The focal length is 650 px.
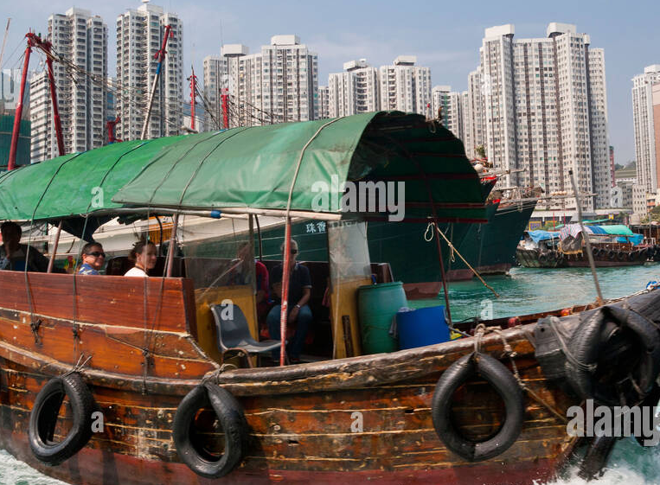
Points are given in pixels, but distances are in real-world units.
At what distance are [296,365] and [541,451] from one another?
180 cm

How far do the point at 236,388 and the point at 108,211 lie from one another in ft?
7.34

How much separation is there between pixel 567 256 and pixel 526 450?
4186 centimetres

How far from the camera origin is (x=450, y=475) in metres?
4.31

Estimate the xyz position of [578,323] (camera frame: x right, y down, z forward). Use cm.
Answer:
(155, 51, 397)

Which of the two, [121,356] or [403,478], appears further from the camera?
[121,356]

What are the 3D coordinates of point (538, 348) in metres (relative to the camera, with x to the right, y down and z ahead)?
(1.33, 0.68, 4.07)

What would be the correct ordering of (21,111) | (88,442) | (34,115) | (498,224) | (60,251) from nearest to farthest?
1. (88,442)
2. (21,111)
3. (60,251)
4. (498,224)
5. (34,115)

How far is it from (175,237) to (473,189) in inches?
116

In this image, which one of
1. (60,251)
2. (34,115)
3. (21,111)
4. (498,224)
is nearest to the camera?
(21,111)

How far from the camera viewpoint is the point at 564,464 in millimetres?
4292

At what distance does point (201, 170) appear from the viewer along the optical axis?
5.24 metres

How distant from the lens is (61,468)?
6.03 m

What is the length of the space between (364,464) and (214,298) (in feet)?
5.83

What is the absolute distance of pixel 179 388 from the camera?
15.7ft

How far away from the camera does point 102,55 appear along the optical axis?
158ft

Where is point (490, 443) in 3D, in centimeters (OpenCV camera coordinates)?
(103, 129, 412)

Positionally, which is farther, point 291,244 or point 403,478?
point 291,244

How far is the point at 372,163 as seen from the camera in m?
5.52

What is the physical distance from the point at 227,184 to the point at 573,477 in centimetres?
323

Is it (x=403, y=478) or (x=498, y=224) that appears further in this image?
(x=498, y=224)

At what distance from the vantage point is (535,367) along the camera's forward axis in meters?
4.15

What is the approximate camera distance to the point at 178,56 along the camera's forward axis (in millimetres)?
42589
